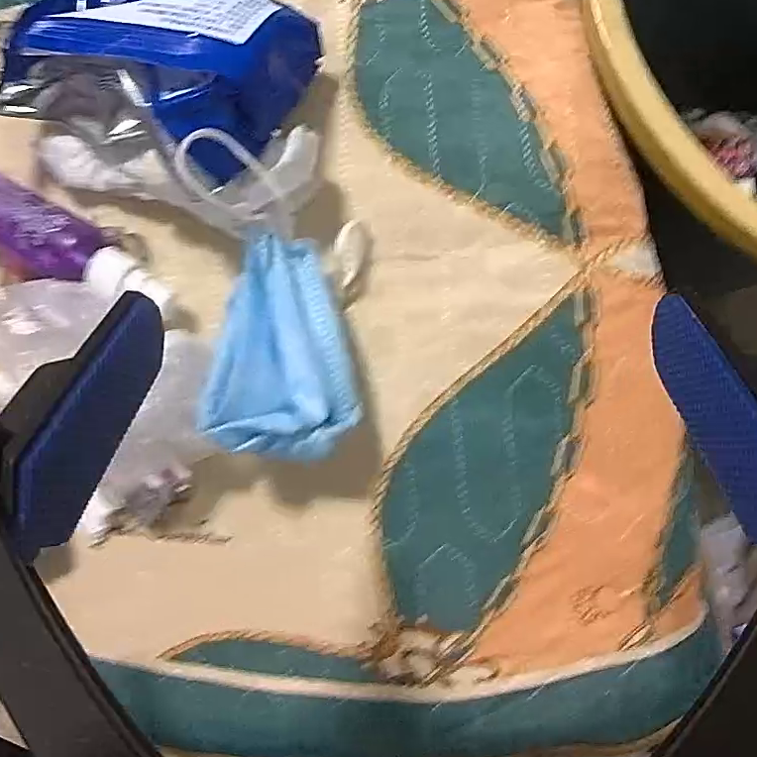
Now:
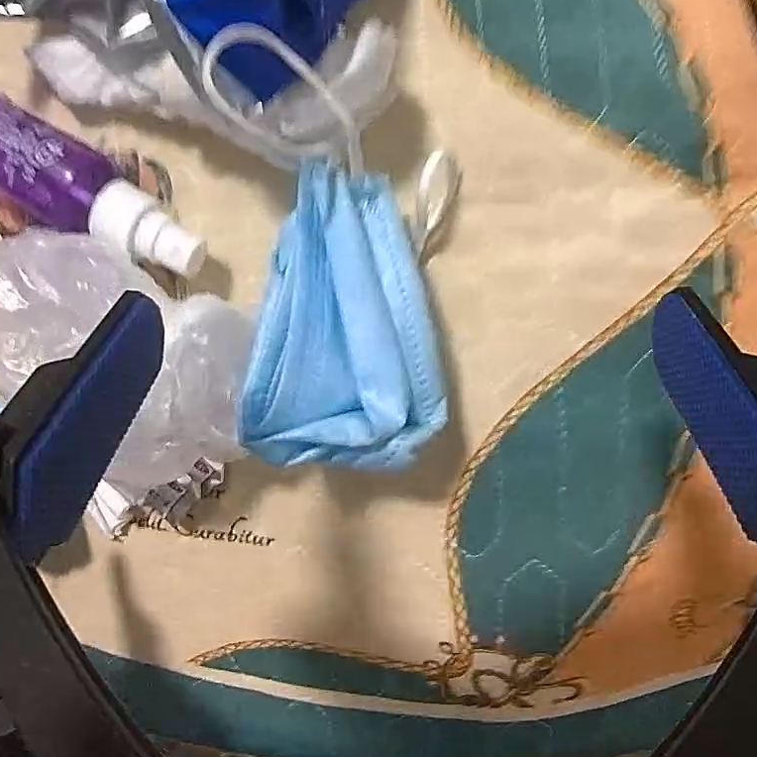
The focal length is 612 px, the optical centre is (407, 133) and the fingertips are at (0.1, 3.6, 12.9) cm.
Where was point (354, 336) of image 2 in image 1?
[286, 354]
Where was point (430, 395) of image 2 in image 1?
[346, 402]
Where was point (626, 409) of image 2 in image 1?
[510, 419]
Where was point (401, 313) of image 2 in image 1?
[322, 339]
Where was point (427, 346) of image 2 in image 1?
[344, 365]
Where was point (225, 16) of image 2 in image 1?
[192, 121]
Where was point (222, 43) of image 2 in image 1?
[191, 139]
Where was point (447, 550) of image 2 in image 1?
[373, 540]
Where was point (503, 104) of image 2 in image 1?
[404, 186]
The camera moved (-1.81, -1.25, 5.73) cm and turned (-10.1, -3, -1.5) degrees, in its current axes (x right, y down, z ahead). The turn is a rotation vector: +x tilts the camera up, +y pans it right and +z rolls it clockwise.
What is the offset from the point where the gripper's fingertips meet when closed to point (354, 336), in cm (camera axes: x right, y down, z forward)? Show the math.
Same point in image 1: (286, 354)
Lens distortion: too large to triangulate
Depth by eye: about 14.6 cm
Right of the camera: about -1.3 cm
Down from the camera: about 5.1 cm
Offset = (right, down, depth) - fingertips = (-1.3, 5.1, 14.6) - (0.1, 3.6, 12.9) = (-1.4, 1.5, 1.7) cm
Between the fingers? no
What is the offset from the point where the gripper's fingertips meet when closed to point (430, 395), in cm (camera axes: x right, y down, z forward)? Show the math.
Same point in image 1: (346, 402)
Lens distortion: large, but it mostly cancels out here
Without the rotation = (346, 402) rotated by (10.1, 3, 1.5) degrees = (376, 279)
Disparity in y = 279 - 395 = -116 px
Pixels from centre = 279 - 133 = 146 px
Depth = (focal length * move down - pixels from centre * move ahead) / disparity = (612 * (-1.25) - 146 * 5.73) / (-116) = (-765 - 836.58) / (-116) = -1601.58 / (-116) = 13.8 cm
Right of the camera: about 0.6 cm
Down from the camera: about 6.3 cm
Offset = (right, down, depth) - fingertips = (0.6, 6.3, 13.8) - (0.1, 3.6, 12.9) = (0.5, 2.7, 0.9) cm
Between the fingers? no
